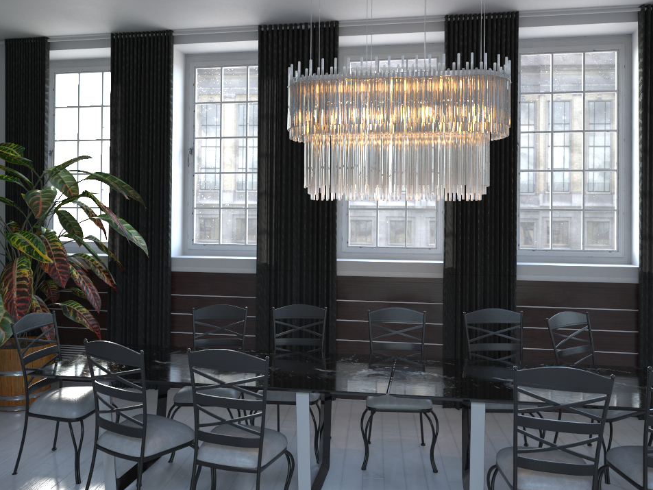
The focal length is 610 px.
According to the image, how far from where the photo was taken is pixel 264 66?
17.5ft

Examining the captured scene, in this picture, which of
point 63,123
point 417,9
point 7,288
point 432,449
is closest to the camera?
point 432,449

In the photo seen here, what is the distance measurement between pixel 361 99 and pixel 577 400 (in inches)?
73.9

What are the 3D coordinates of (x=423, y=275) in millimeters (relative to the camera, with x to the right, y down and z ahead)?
(830, 257, 5237)

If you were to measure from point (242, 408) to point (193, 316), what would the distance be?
1.59m

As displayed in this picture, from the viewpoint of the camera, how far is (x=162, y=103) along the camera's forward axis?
5.52 m

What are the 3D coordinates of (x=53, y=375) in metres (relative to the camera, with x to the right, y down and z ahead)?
(-1.50, 0.72, 3.38)

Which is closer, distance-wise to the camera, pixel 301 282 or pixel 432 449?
pixel 432 449

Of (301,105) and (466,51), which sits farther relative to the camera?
(466,51)

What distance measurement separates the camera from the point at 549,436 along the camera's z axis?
4.53m

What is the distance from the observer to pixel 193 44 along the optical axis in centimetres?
559

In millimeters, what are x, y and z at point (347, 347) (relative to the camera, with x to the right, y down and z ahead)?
(180, 900, 5383)

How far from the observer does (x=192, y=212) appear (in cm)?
596

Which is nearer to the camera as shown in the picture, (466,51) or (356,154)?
(356,154)

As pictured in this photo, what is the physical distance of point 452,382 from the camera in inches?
131

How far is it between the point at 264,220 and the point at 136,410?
190 centimetres

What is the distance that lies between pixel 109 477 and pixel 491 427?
9.06 ft

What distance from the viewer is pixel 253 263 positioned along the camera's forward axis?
18.1ft

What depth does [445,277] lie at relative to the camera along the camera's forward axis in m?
5.13

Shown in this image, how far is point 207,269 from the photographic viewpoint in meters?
5.60

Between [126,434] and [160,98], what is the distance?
342 cm

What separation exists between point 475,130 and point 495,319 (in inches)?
62.6

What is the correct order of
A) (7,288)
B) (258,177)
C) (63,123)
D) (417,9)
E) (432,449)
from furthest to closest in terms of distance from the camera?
(63,123), (258,177), (417,9), (7,288), (432,449)
